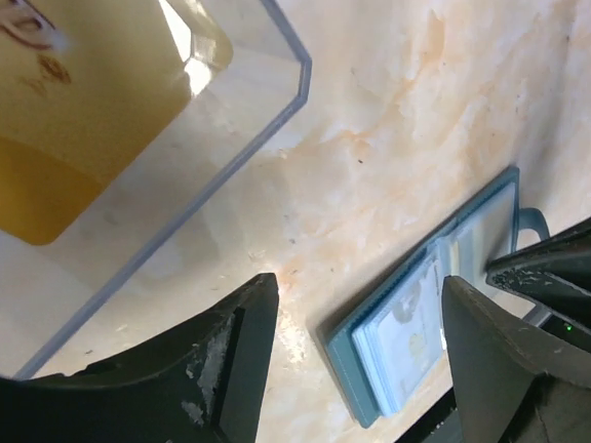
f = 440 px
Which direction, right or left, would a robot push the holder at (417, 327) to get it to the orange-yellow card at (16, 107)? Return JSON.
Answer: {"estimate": "left"}
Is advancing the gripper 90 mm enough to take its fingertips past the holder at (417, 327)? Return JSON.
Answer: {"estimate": true}
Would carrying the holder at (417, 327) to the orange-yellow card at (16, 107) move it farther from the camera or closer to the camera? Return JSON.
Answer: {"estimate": "closer"}
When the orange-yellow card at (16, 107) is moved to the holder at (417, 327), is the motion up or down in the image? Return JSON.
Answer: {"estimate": "down"}
